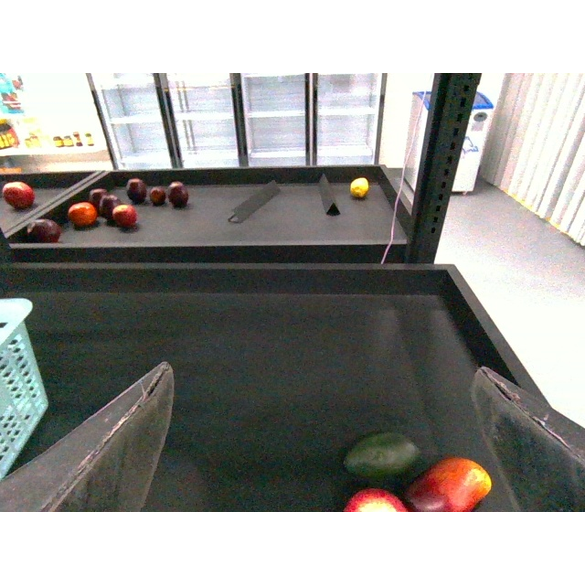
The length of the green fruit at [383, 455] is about 0.095 metres.
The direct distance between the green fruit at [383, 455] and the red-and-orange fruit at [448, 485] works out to 0.080 metres.
